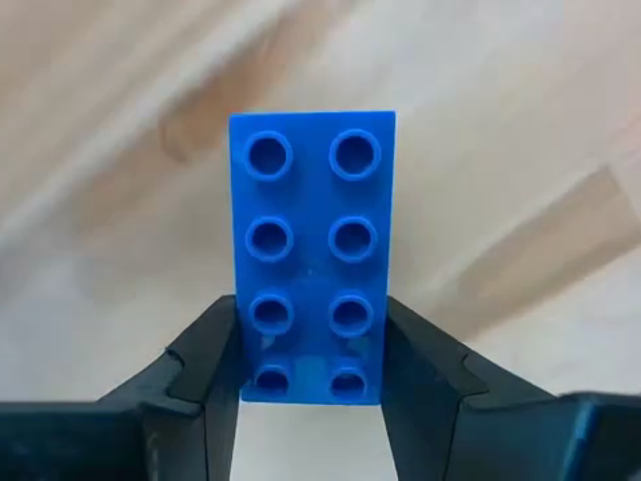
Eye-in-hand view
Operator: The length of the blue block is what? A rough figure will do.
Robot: 0.06 meters
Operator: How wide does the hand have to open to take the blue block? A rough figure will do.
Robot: 0.03 meters
